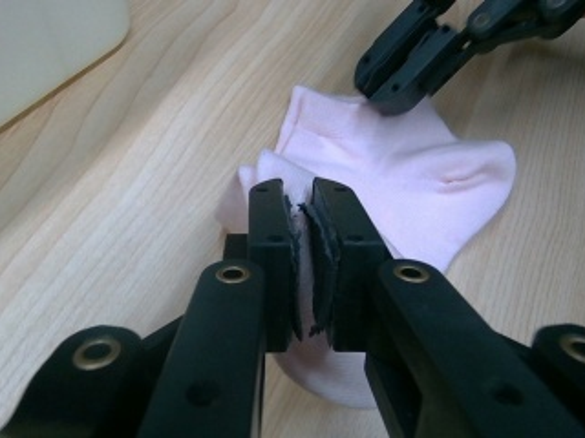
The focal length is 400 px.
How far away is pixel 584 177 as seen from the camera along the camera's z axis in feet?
0.66

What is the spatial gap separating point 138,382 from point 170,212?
106 mm

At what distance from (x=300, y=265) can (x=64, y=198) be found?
0.11 meters

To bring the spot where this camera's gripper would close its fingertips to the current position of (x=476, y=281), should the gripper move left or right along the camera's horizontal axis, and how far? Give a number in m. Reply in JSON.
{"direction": "right", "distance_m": 0.070}

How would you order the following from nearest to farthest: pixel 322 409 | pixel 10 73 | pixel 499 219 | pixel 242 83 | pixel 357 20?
1. pixel 322 409
2. pixel 10 73
3. pixel 499 219
4. pixel 242 83
5. pixel 357 20

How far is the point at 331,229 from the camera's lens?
8.7 centimetres

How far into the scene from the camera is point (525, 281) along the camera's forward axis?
167mm

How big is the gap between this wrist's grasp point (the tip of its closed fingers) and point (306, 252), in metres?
0.02

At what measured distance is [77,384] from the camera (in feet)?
0.17

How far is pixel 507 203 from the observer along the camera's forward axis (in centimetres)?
18.6

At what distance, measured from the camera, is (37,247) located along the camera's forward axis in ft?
0.47

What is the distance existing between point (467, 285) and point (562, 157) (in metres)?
0.10

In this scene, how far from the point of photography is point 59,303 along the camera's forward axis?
134 millimetres

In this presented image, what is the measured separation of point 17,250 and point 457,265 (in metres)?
0.17

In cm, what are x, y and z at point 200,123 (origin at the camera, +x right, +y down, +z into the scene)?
(-4.4, -4.5, 18.4)

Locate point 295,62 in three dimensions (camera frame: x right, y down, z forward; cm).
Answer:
(0.1, -8.4, 21.4)

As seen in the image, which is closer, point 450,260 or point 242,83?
point 450,260

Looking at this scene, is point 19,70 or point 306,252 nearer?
point 306,252

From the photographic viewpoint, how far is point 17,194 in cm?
15.2

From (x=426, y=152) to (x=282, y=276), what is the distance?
12.4 centimetres

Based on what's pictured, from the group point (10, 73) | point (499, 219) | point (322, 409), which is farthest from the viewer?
point (499, 219)

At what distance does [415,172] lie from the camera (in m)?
0.18

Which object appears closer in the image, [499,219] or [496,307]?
[496,307]

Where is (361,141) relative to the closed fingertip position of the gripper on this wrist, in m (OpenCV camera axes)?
(0.028, -0.037, 0.070)

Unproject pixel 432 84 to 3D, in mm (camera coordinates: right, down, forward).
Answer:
(57, -55, 166)

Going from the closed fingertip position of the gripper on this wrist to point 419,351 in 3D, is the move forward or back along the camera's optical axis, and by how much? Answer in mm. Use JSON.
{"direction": "back", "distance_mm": 53}

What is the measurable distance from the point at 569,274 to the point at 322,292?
0.14 m
